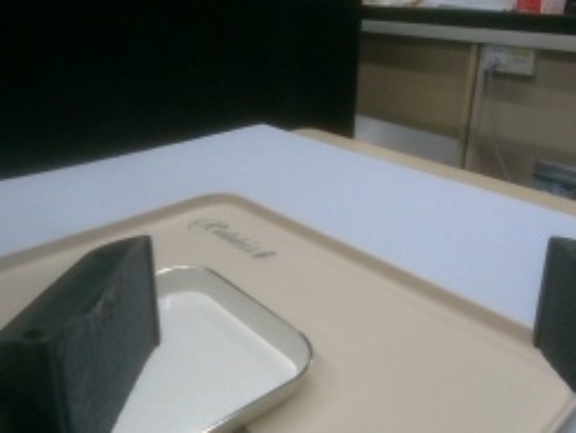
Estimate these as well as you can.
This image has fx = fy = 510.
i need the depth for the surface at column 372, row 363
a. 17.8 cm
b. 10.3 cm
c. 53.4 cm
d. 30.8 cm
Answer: d
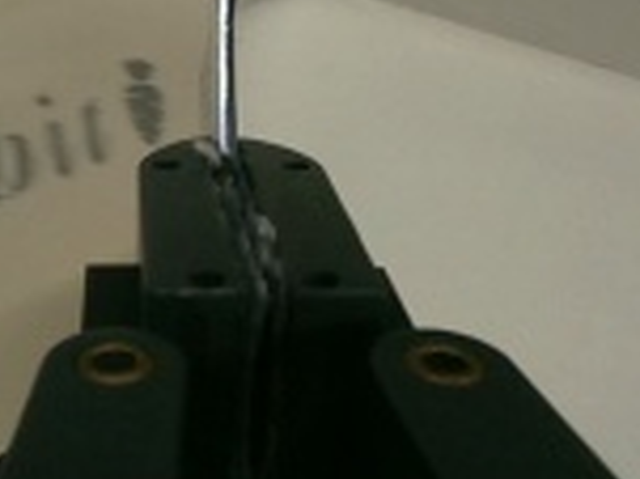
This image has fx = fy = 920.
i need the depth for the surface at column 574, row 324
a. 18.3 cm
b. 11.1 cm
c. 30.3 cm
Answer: a
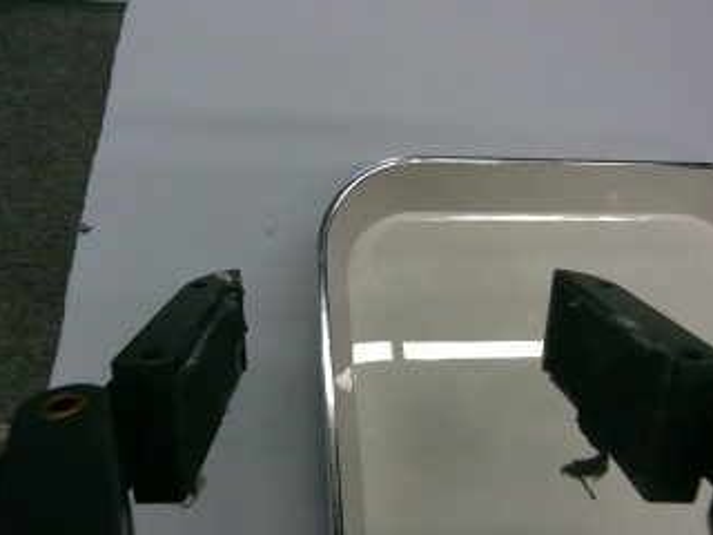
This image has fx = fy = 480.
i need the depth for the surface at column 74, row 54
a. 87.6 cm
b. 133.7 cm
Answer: a
